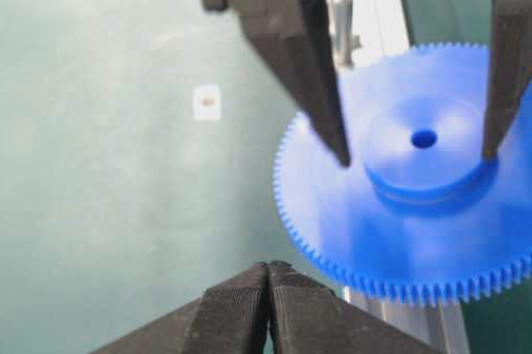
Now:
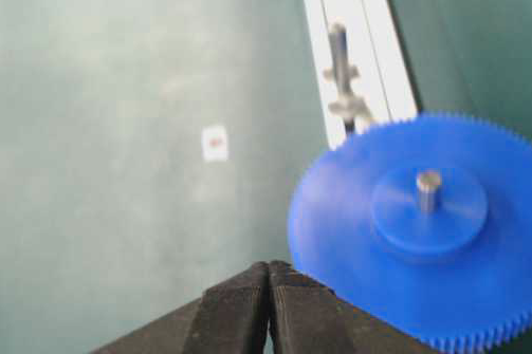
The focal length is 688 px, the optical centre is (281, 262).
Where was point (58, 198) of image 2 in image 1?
[42, 148]
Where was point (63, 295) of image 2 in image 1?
[45, 251]
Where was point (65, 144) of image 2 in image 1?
[50, 91]
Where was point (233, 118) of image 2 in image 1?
[226, 77]
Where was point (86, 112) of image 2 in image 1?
[73, 58]
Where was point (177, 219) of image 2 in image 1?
[164, 180]
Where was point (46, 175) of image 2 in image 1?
[29, 124]
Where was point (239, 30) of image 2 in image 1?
out of view
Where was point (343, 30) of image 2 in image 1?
out of view
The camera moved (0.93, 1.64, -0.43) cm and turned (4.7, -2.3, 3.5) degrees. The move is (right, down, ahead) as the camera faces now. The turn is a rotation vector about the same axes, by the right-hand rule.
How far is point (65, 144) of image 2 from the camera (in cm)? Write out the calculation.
Match in image 1: (50, 91)
Lens distortion: small
Without the rotation = (50, 91) rotated by (-4.7, 2.3, -3.5) degrees = (76, 165)
Disparity in y = 165 − 144 = 21 px
Pixels from centre = 165 − 262 = -97 px
Depth = (focal length × move down − pixels from centre × move ahead) / disparity = (688 × 1.64 − (-97) × (-0.43)) / 21 = (1128.32 − 41.71) / 21 = 1086.61 / 21 = 51.7 cm
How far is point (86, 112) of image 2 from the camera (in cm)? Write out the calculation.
Match in image 1: (73, 58)
Lens distortion: small
Without the rotation = (73, 58) rotated by (-4.7, 2.3, -3.5) degrees = (97, 132)
Disparity in y = 132 − 112 = 20 px
Pixels from centre = 132 − 262 = -130 px
Depth = (focal length × move down − pixels from centre × move ahead) / disparity = (688 × 1.64 − (-130) × (-0.43)) / 20 = (1128.32 − 55.9) / 20 = 1072.42 / 20 = 53.6 cm
